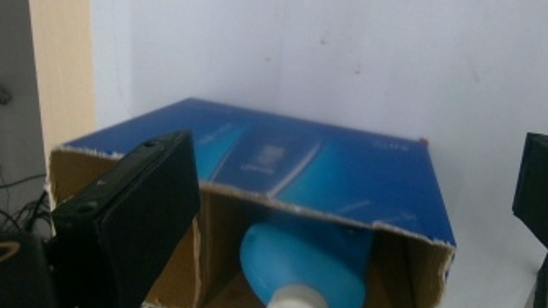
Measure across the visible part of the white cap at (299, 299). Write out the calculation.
True size: about 3.5 cm
Endpoints: (271, 299), (325, 299)
Apparent size = 325 - 271 = 54 px
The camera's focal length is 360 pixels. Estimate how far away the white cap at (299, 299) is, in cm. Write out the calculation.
Distance = focal length * true size / apparent size = 360 * 3.5 / 54 = 23.3 cm
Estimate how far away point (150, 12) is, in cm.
34.4
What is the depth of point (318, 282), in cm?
23.6
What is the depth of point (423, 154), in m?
0.312
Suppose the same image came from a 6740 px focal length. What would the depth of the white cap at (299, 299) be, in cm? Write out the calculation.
Distance = focal length * true size / apparent size = 6740 * 3.5 / 54 = 436.9 cm
